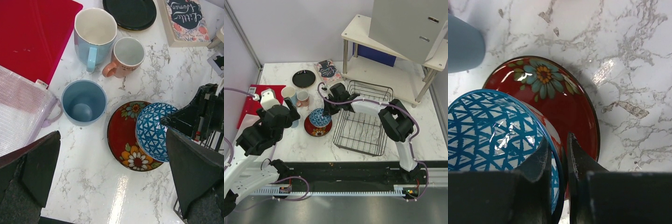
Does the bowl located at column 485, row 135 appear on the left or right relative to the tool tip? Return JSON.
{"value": "left"}
